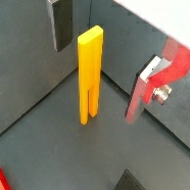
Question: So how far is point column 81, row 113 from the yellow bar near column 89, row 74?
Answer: Approx. 3.0 inches

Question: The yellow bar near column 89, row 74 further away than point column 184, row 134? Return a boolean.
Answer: False

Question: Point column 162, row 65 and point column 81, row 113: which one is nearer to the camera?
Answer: Point column 162, row 65

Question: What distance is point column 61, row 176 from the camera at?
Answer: Approx. 10.8 inches

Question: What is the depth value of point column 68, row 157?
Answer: Approx. 11.4 inches

